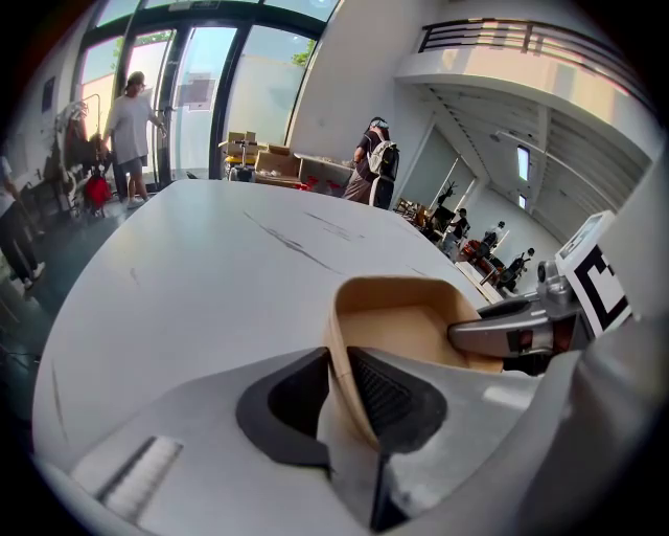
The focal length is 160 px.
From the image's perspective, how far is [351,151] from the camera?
200.3 centimetres

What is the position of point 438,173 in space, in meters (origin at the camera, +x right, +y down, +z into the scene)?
(2.406, -2.309, 3.002)

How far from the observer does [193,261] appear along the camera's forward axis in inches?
5.31

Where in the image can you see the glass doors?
(199, 94)

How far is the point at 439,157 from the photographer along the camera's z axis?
2.689 m

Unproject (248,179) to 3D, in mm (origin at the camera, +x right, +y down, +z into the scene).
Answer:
(-780, -802, 1167)

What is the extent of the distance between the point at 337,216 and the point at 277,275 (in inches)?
8.64

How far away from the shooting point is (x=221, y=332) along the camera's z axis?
10.1 cm

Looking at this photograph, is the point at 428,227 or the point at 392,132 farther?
the point at 428,227

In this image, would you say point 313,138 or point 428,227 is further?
point 428,227

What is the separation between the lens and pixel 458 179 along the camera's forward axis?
336.0 centimetres

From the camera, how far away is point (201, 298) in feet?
0.369

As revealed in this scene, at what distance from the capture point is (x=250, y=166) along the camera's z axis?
3.923 ft

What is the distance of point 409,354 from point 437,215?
4.600m

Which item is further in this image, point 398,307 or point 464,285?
point 464,285

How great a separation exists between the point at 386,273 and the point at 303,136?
2.296 m

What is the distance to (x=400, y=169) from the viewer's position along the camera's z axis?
249.8cm

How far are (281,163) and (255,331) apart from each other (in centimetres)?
198.7
